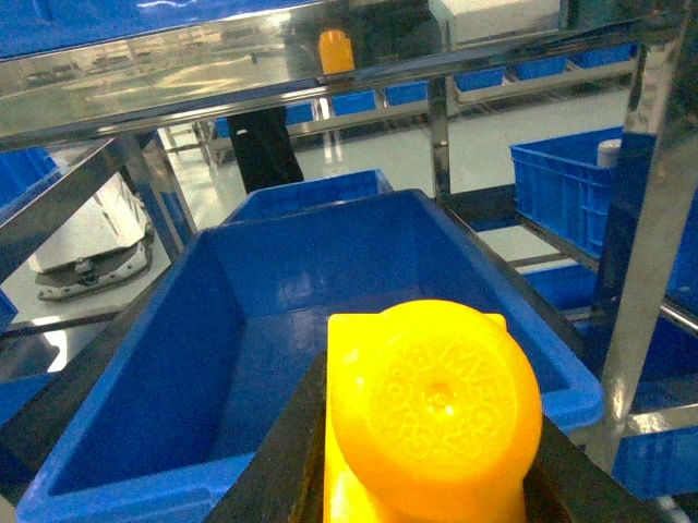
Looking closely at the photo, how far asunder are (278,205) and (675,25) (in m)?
0.90

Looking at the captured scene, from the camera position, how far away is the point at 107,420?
331 mm

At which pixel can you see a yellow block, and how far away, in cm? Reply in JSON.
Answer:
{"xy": [433, 406], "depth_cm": 6.1}

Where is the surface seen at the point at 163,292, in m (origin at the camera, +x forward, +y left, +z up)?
(0.495, 0.218, -0.024)

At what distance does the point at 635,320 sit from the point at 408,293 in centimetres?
37.6

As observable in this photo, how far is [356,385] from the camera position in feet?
0.20

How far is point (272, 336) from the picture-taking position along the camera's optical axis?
0.69 m

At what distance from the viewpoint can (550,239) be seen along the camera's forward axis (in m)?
0.95

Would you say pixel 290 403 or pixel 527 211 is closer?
pixel 290 403

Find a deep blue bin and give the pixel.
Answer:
[316,253]

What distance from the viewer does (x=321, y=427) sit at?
0.07 m

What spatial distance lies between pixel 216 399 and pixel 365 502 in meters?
0.52

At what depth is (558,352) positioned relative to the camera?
0.30 meters

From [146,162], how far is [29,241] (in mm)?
350

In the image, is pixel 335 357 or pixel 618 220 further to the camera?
pixel 618 220

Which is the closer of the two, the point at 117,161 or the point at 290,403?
the point at 290,403

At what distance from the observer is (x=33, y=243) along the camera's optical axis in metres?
0.64

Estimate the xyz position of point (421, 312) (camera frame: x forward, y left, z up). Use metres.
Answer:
(0.068, -0.010, -0.006)

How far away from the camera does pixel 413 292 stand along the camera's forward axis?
0.71 meters
